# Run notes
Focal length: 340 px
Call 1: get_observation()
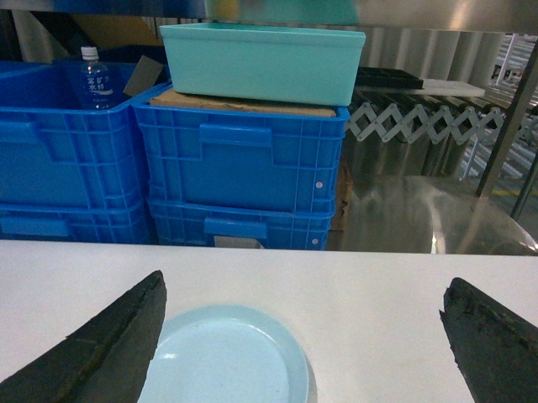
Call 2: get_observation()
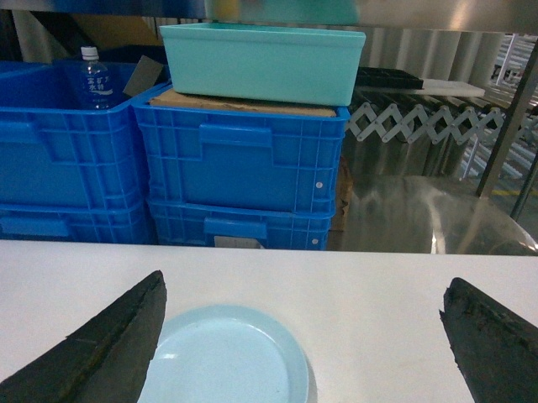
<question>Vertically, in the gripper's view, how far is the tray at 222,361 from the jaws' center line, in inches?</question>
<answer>The tray at 222,361 is 10.1 inches down.</answer>
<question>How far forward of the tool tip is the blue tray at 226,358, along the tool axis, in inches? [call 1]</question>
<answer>Approximately 6.2 inches.</answer>
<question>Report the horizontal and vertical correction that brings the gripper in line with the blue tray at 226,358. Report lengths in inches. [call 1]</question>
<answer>2.5 inches left and 10.1 inches down should do it.</answer>
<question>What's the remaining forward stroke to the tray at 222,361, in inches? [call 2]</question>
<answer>6.1 inches.</answer>
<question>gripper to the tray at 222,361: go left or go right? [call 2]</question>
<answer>For the tray at 222,361, it's left.</answer>
